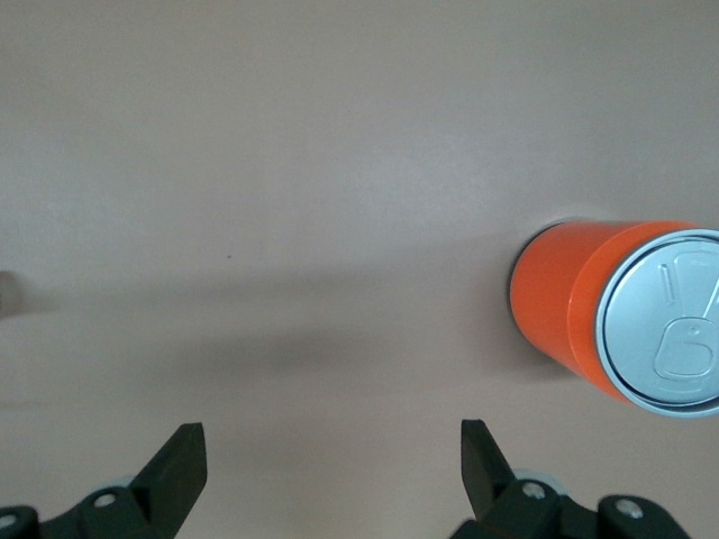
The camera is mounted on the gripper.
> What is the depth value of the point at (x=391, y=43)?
53.9 cm from the camera.
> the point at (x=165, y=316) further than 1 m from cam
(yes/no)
No
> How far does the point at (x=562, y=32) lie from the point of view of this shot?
About 53.6 cm.
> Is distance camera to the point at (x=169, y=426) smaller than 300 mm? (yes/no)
No
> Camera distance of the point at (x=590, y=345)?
Maybe 38.6 cm.
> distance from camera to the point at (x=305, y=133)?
About 55.2 cm from the camera.
